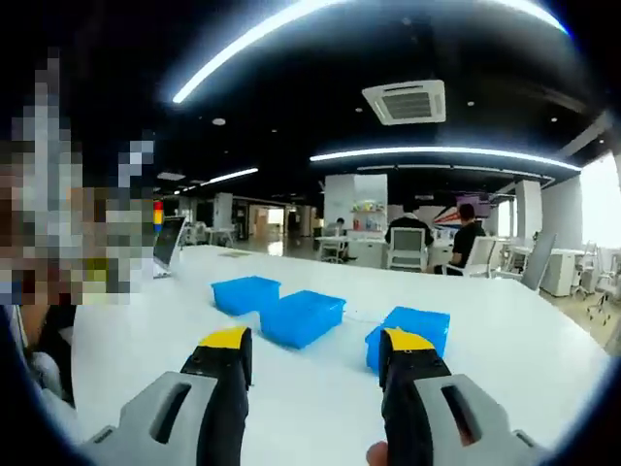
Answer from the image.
[request] Report the depth value at the spot at [203, 251].
[reply] approx. 1.40 metres
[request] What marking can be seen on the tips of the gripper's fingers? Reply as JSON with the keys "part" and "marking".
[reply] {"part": "gripper fingertips", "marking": "yellow patches"}
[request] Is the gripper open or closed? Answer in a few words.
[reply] It is open.
[request] How far is the spot at [288, 235] from the spot at [171, 243]?
[reply] approx. 3.99 metres
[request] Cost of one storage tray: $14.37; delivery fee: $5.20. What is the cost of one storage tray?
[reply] One storage tray costs $14.37.
[request] Check which of the spot at [288, 235] and the spot at [431, 83] is farther from the camera.
[reply] the spot at [288, 235]
[request] What is the depth value of the spot at [171, 243]?
[reply] approx. 0.74 metres
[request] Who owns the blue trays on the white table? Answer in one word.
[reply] Unknown
